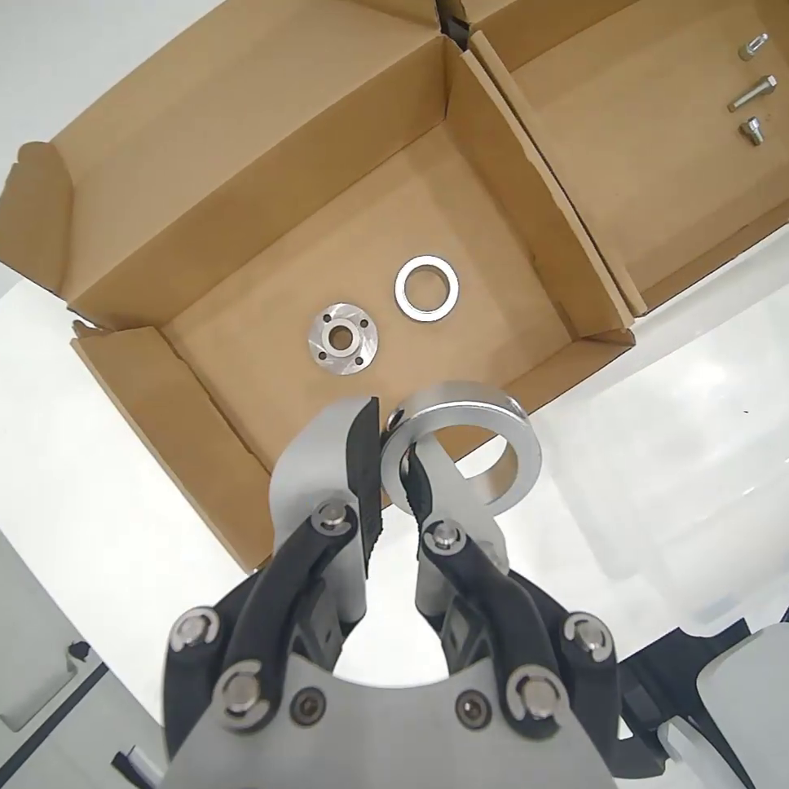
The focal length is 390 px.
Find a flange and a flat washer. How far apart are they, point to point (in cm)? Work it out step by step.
Flange: pixel (344, 340), depth ≈ 31.7 cm
Flat washer: pixel (427, 289), depth ≈ 31.2 cm
Difference in the image plane ≈ 7.8 cm
Depth difference = 31.7 − 31.2 = 0.5 cm
Straight-line distance = √(difference in the image plane² + depth difference²) = √(7.8² + 0.5²) = 7.8 cm
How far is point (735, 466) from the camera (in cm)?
33.4
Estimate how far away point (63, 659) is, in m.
0.559
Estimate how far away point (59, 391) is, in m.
0.331
